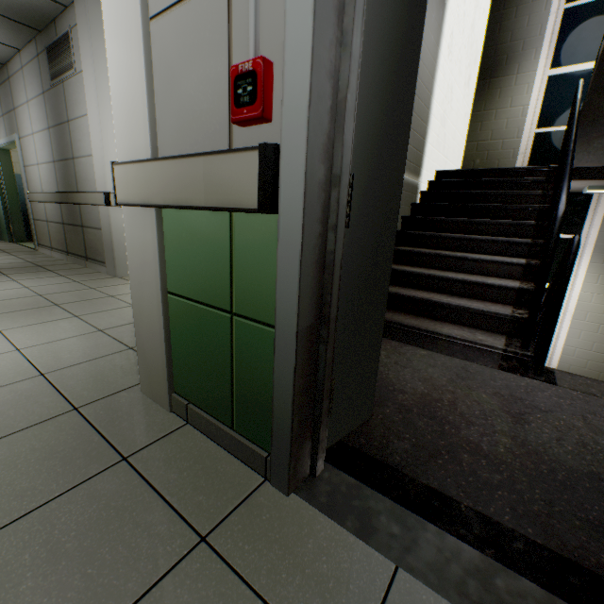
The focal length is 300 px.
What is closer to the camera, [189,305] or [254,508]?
[254,508]

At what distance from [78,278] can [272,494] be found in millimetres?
4310

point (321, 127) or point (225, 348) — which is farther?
point (225, 348)

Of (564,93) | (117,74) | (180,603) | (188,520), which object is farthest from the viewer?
(564,93)

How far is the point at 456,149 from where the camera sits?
17.4ft

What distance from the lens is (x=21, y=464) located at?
45.2 inches

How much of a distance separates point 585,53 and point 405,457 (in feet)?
23.0

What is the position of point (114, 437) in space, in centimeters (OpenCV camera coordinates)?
(-81, 59, 131)

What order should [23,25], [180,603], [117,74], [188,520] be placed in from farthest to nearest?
[23,25], [117,74], [188,520], [180,603]

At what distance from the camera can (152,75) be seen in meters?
1.12

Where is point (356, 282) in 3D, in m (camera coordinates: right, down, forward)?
(0.21, -0.07, 1.17)

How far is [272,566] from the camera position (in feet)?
2.82

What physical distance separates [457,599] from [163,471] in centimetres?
102

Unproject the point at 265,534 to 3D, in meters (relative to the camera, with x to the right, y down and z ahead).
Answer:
(-0.11, 0.73, 0.95)

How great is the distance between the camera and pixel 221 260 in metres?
1.09

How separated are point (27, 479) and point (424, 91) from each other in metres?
4.64

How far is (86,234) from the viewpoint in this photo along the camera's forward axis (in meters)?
4.69

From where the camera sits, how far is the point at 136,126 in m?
1.20

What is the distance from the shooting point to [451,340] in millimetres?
2266

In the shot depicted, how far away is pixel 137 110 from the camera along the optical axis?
118 cm

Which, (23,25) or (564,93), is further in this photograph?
(564,93)

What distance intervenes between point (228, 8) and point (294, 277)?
0.80m

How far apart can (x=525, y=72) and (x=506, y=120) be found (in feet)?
2.35
